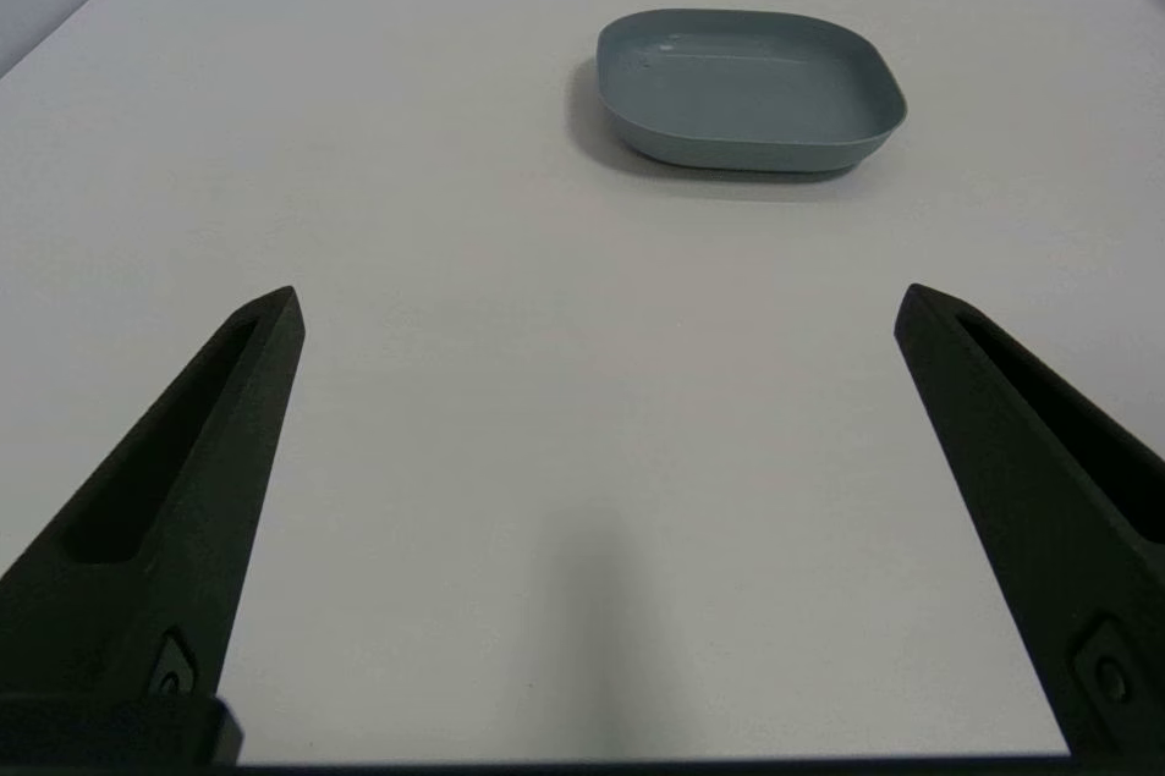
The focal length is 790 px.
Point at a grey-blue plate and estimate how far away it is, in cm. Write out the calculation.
Pixel: (742, 89)
Edge pixels: (599, 83), (902, 97)
Apparent size = √((902 − 599)² + (97 − 83)²) = 303 px
Real size ≈ 13.9 cm
Depth = focal length × real size / apparent size = 790 × 13.9 / 303 = 36.2 cm
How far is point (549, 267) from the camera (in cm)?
29.4
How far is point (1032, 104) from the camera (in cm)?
39.0
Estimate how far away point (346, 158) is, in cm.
35.3
